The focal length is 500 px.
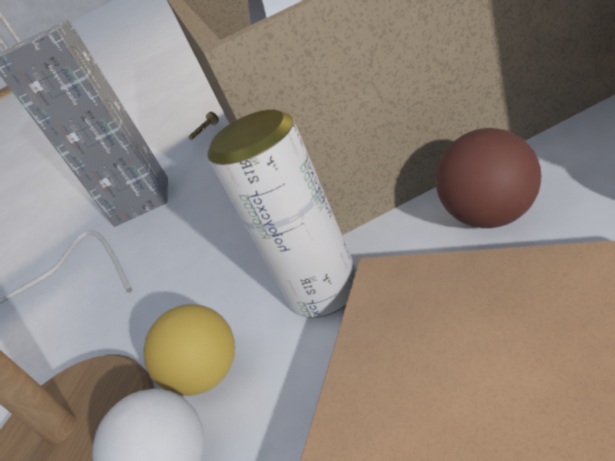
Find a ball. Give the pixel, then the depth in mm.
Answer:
(189, 350), 292 mm

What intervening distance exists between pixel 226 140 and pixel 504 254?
0.17m

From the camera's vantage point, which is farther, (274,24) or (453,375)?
(274,24)

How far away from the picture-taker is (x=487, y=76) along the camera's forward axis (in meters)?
0.37

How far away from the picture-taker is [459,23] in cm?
34.5

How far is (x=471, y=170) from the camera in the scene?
309 millimetres

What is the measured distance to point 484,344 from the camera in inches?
9.77

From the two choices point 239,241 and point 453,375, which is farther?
point 239,241

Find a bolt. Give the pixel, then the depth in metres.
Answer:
(210, 120), 0.693 metres

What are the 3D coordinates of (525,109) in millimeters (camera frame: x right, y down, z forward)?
(172, -95, 396)

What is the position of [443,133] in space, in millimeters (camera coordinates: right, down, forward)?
(104, -74, 384)

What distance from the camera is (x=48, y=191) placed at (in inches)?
29.16

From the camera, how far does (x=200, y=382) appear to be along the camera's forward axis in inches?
11.73

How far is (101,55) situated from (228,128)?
1.46 meters

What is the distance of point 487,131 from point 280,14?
0.15 meters

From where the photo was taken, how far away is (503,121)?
39.5 cm

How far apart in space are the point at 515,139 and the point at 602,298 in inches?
4.47

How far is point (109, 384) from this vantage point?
1.127 feet

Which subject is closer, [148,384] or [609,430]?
[609,430]

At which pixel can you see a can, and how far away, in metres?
[284,209], 0.284 metres
